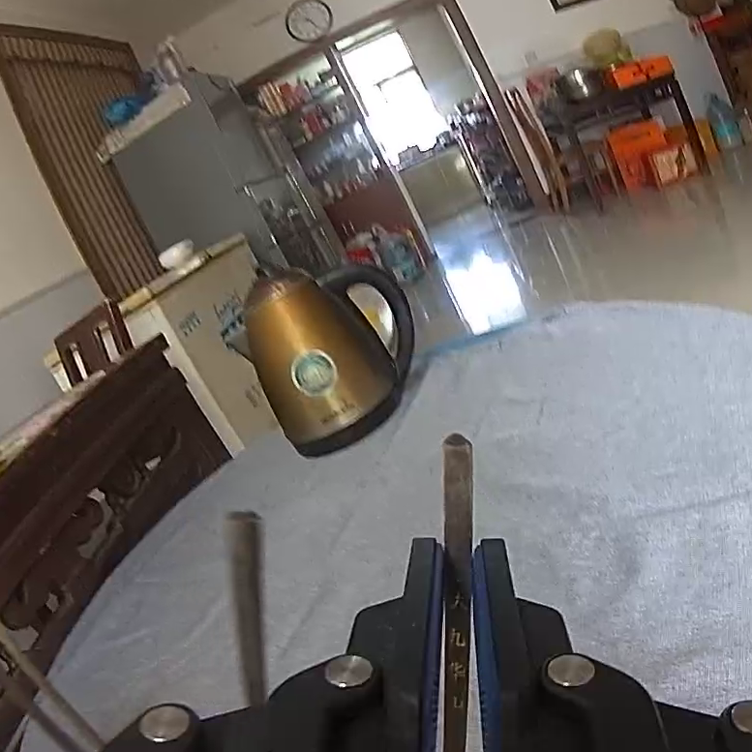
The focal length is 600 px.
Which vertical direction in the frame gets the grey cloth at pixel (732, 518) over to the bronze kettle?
up

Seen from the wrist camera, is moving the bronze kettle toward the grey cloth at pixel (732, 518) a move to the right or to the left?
right

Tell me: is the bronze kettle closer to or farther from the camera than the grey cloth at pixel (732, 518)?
farther

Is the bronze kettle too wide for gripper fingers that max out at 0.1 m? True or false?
True

